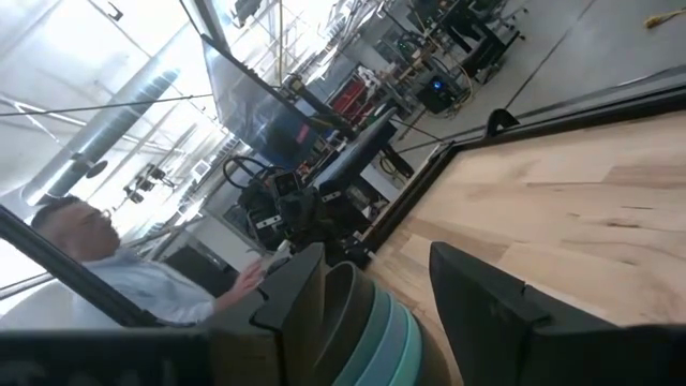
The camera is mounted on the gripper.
1. From this vantage point, how far off is the point at x=465, y=54?
437.5 cm.
2. Which of these two is further from the camera: the point at x=354, y=206, the point at x=308, y=359?
The point at x=354, y=206.
3. Roughly how far is the point at x=465, y=54 from the point at x=308, y=359 in the actual scene?
490.3 cm.
